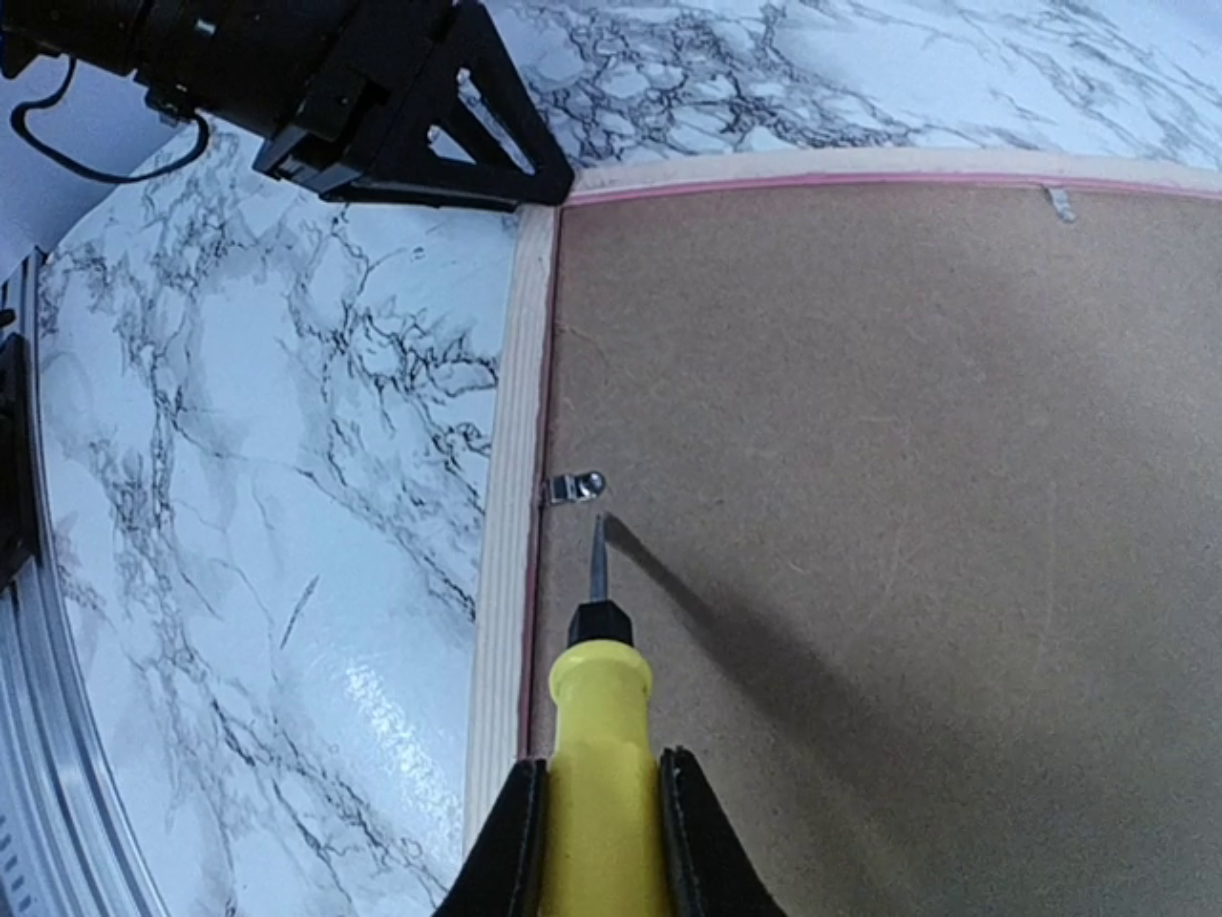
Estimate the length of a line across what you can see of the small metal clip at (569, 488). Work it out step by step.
True size ≈ 1.8 cm
Edge pixels: (545, 492), (605, 483)
Size in the image = sqrt((605 - 545)^2 + (492 - 483)^2) = 61 px
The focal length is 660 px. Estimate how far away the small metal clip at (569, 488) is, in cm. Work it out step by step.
Depth = focal length * true size / size in the image = 660 * 1.8 / 61 = 19.5 cm
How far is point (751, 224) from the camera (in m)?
0.215
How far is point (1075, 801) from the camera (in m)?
0.123
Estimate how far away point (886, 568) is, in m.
0.161
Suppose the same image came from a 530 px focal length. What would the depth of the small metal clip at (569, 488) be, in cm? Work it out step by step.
Depth = focal length * true size / size in the image = 530 * 1.8 / 61 = 15.6 cm
